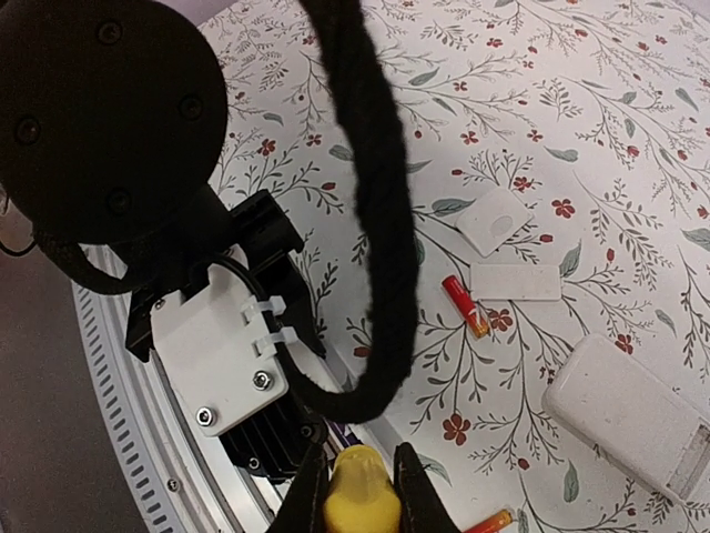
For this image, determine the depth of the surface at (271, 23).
16.6 inches

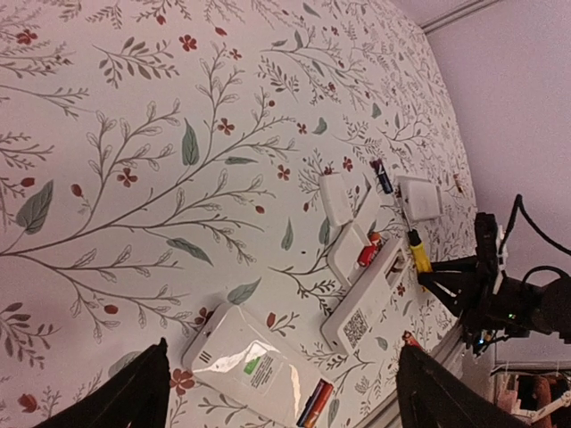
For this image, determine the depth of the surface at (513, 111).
23.6 inches

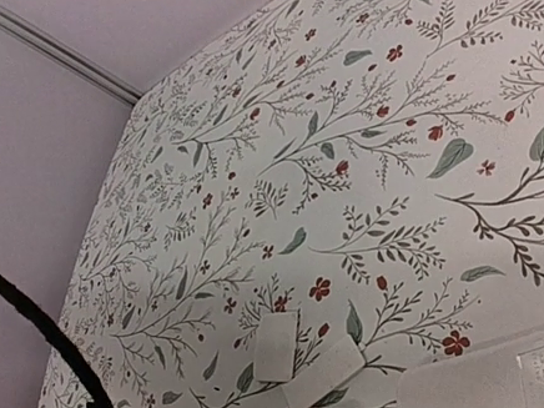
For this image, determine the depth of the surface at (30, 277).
26.5 inches

